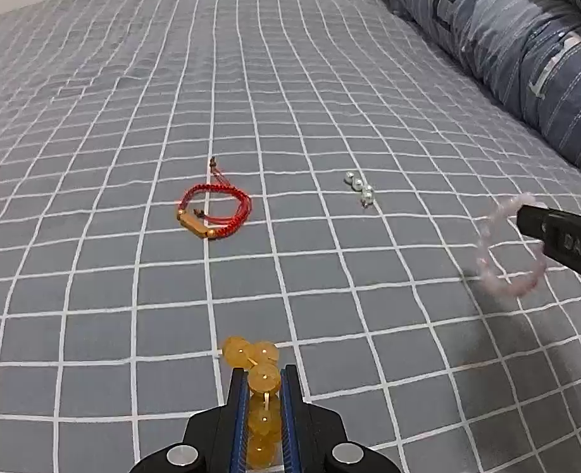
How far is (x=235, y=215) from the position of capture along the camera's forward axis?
12.25 inches

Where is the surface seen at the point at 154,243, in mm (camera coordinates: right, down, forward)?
(-101, 4, 278)

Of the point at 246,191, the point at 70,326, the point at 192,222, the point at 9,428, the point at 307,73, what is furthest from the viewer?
the point at 307,73

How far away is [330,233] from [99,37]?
729mm

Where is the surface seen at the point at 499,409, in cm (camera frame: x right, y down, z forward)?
(14.2, 10.8, 21.3)

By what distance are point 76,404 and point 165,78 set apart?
49.7cm

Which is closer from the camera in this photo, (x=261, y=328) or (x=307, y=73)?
(x=261, y=328)

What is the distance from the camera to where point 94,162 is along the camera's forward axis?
1.176 feet

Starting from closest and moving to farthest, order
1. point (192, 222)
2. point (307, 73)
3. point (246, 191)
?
point (192, 222), point (246, 191), point (307, 73)

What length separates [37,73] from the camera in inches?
22.35

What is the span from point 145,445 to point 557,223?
22.9cm

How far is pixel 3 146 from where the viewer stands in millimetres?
380

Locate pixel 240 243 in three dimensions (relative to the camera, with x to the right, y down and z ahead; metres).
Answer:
(-0.037, 0.005, 0.287)

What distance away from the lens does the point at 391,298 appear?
266 mm

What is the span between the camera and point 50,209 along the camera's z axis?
0.983ft

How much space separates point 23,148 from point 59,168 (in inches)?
3.65

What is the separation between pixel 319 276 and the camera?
273 mm

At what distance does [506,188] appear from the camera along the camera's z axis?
39.9 centimetres

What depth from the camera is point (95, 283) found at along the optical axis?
0.244 metres

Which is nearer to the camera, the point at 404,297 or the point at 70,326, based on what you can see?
the point at 70,326

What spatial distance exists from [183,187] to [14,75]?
56.2 cm

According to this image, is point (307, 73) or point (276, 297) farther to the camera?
point (307, 73)

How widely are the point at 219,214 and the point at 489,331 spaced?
9.03 inches
